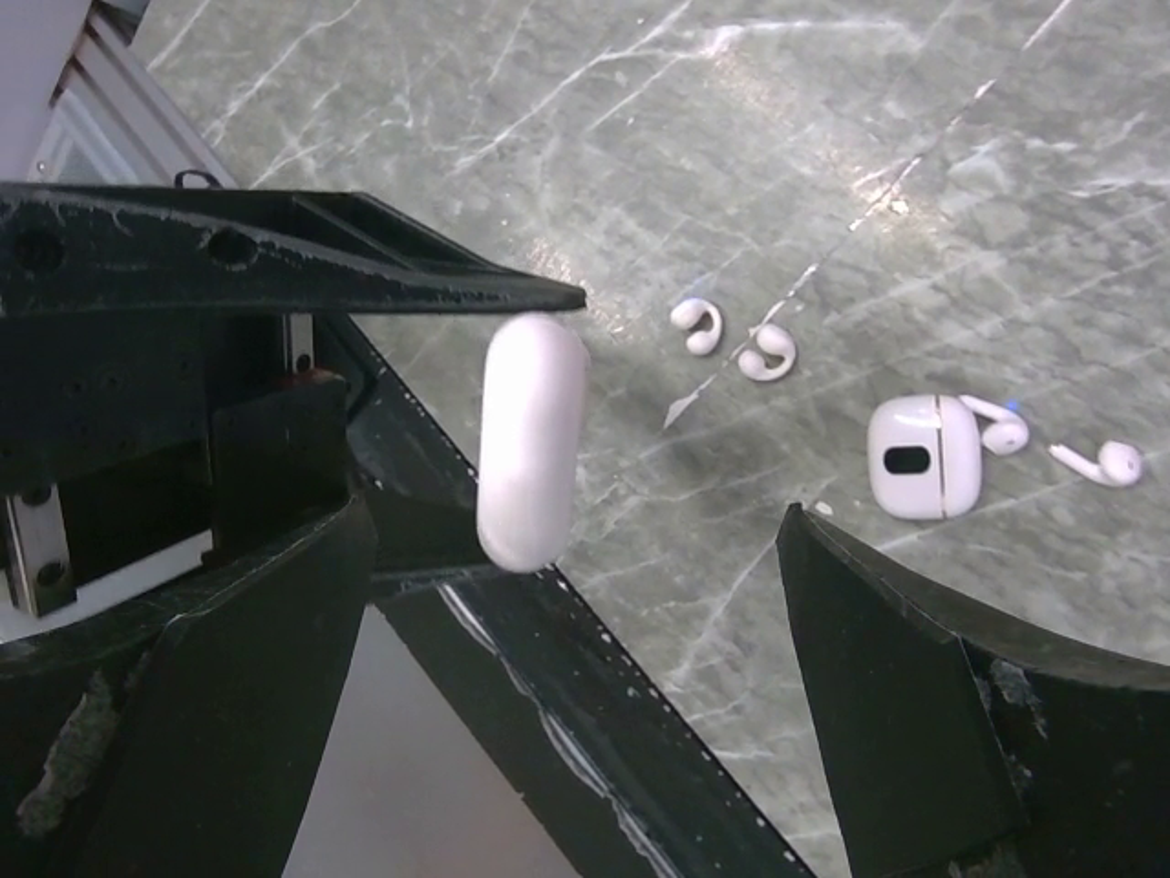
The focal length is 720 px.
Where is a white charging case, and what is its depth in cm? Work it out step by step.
Location: (924, 438)
Edges: (925, 396), (925, 518)
Apparent size = 518 - 396 = 122 px
Physical size ≈ 5.3 cm
Distance from the camera = focal length * physical size / apparent size = 720 * 5.3 / 122 = 31.3 cm
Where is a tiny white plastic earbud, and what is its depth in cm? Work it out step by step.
Location: (688, 315)
Edges: (685, 300), (714, 348)
Apparent size = sqrt((714 - 685)^2 + (348 - 300)^2) = 56 px
Physical size ≈ 2.8 cm
Distance from the camera = focal length * physical size / apparent size = 720 * 2.8 / 56 = 36.0 cm
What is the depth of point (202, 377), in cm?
17.8
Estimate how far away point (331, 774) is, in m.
0.494
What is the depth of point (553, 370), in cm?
16.8
